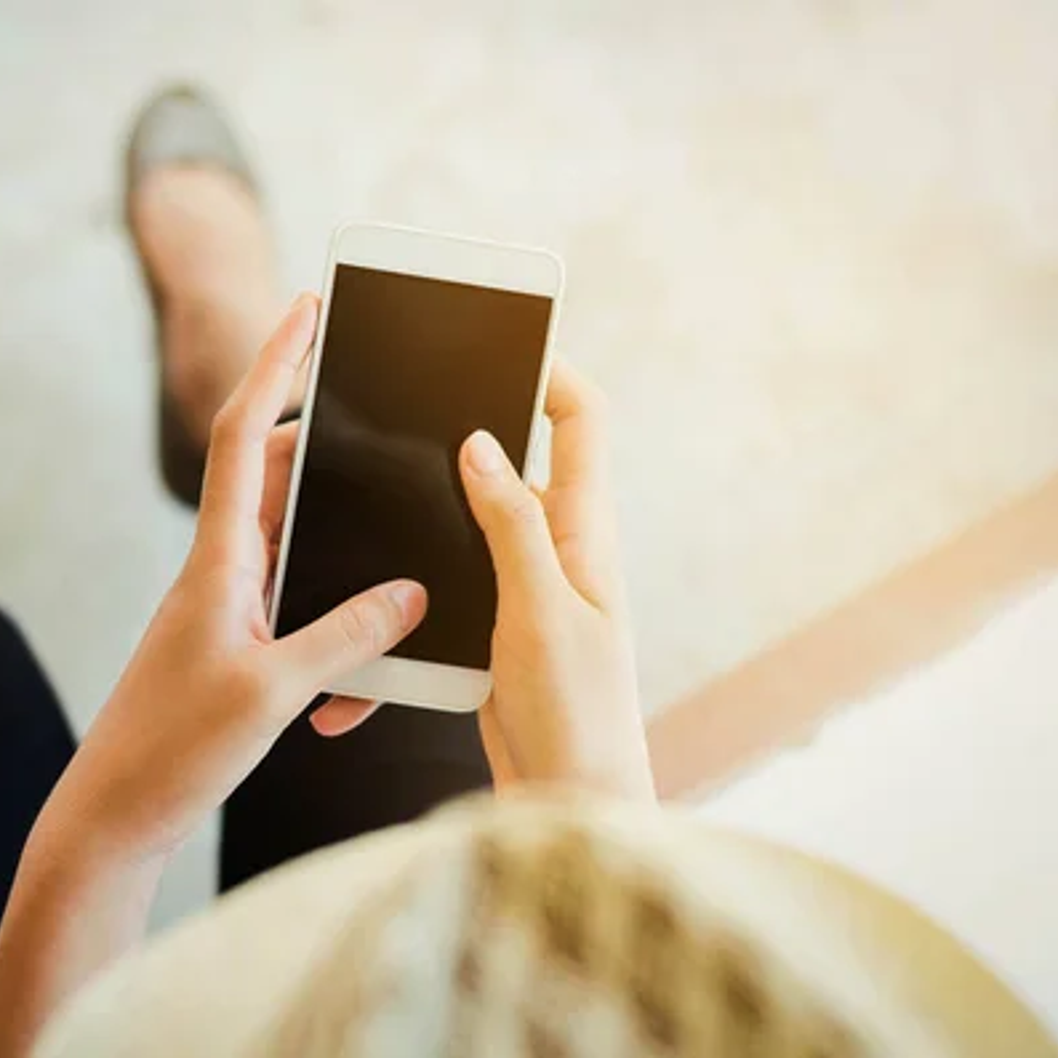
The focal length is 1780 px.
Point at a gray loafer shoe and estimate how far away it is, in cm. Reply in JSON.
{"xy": [147, 150], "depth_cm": 105.5}
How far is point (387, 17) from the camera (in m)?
1.07
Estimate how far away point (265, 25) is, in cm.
107.2
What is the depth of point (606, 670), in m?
0.73
